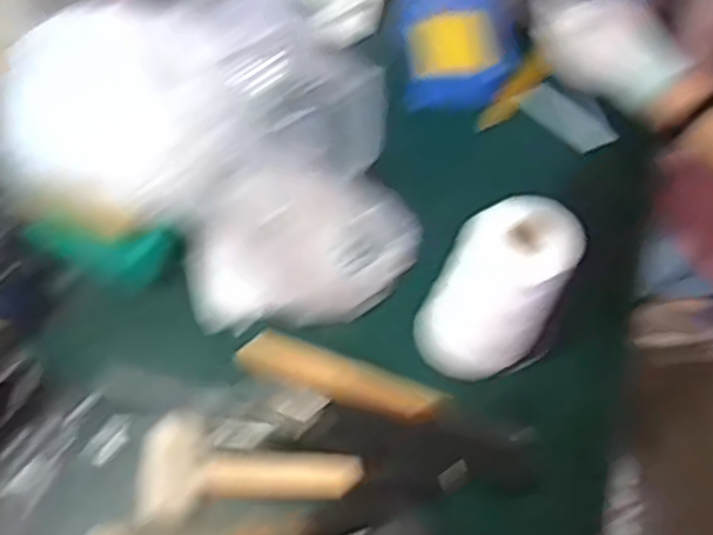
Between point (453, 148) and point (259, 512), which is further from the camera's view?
point (453, 148)

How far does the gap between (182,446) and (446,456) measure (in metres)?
0.23

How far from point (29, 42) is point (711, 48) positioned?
31.67 inches

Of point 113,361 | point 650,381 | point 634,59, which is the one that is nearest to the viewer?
point 113,361

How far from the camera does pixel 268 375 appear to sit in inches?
29.40

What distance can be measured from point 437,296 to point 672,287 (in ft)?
2.08

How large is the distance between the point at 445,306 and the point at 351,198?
0.480 ft

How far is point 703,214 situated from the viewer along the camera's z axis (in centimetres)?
116.8

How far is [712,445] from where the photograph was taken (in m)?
1.28

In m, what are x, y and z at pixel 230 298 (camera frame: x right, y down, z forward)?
(-0.120, 0.029, 0.774)

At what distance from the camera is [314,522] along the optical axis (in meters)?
0.69

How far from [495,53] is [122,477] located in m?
0.60

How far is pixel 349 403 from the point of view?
741 millimetres

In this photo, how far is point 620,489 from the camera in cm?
141.0

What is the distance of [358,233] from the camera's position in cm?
80.5

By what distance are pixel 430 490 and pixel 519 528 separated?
0.277 ft

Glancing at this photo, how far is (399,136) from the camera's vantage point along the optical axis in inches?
40.84

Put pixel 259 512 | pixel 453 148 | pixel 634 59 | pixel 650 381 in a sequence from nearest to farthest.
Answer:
pixel 259 512 < pixel 634 59 < pixel 453 148 < pixel 650 381

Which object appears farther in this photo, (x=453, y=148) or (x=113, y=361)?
(x=453, y=148)

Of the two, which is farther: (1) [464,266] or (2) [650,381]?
(2) [650,381]

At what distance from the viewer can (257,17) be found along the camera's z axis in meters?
0.87

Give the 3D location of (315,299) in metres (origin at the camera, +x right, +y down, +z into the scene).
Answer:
(-0.040, 0.030, 0.780)

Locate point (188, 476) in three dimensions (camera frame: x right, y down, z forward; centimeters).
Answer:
(-13.8, 17.1, 66.4)
